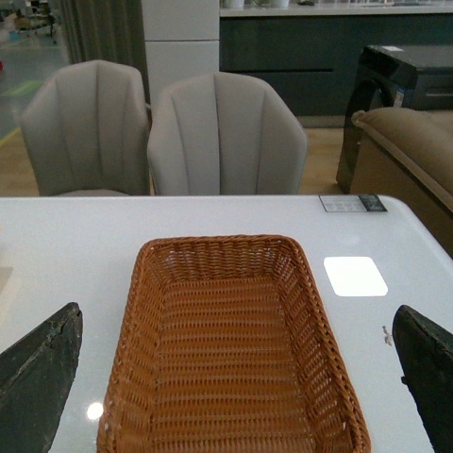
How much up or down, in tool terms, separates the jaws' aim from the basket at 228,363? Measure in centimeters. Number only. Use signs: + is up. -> -30.6
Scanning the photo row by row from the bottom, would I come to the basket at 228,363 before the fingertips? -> yes
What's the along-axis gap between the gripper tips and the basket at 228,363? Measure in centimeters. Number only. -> 24.4
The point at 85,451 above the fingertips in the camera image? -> no
